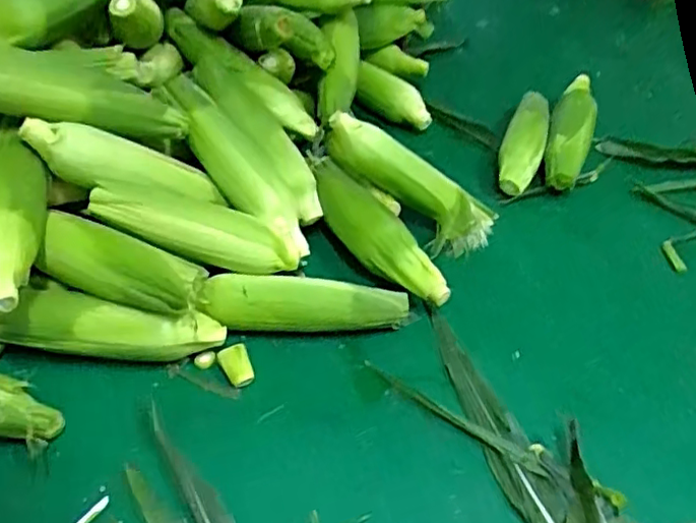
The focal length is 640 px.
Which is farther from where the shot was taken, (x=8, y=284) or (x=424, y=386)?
(x=424, y=386)

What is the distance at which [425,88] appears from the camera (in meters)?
1.04

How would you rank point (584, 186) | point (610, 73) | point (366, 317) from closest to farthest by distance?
point (366, 317) → point (584, 186) → point (610, 73)

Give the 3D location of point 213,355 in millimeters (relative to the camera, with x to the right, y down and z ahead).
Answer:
(-126, 88, 603)

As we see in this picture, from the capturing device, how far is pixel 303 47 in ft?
2.60

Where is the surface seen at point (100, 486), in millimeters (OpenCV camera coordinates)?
(-198, 179, 511)

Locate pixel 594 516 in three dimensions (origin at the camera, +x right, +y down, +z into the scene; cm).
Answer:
(19.8, 20.4, 51.3)

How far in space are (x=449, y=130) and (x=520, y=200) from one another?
16.8 cm

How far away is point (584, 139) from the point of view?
0.86 meters

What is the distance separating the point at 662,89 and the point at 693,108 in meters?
0.07

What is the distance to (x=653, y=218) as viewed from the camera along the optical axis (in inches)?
32.31

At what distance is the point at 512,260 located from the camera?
75.3cm

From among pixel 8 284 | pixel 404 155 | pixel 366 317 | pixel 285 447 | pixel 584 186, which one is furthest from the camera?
pixel 584 186

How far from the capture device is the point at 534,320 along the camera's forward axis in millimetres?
694

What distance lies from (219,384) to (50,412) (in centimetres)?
14.2

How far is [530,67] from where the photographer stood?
110.8 cm

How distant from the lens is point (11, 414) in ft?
1.70

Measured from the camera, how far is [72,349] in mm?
573

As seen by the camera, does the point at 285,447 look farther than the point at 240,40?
No

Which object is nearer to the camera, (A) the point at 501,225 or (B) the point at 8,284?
(B) the point at 8,284

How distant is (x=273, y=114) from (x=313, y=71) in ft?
0.35

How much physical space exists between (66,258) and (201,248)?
120mm

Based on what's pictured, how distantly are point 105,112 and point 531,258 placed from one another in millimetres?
494
